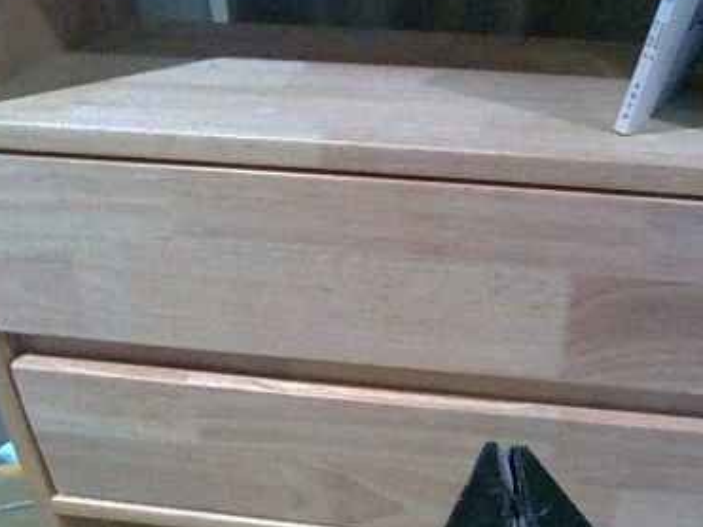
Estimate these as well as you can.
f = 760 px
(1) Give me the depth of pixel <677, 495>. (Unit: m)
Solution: Roughly 0.493 meters.
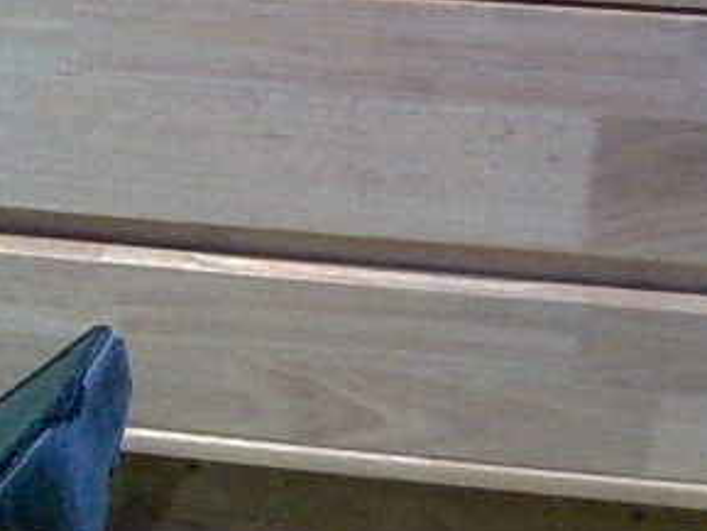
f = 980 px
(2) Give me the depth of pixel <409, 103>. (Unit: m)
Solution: Roughly 0.439 meters.
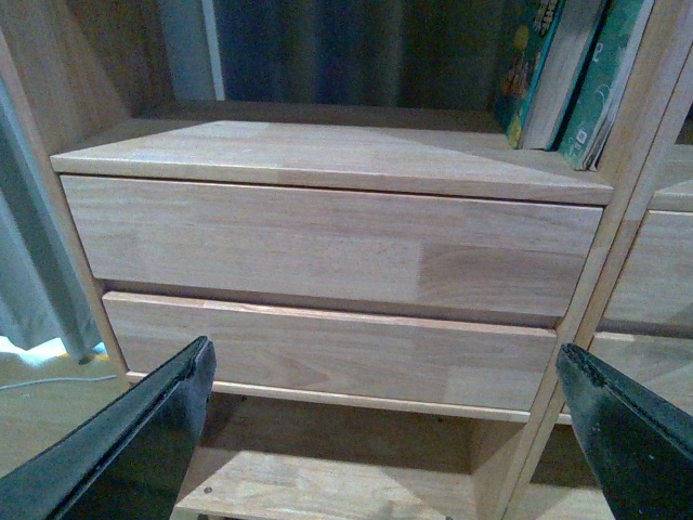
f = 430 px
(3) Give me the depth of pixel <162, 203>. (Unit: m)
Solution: Roughly 0.449 meters.
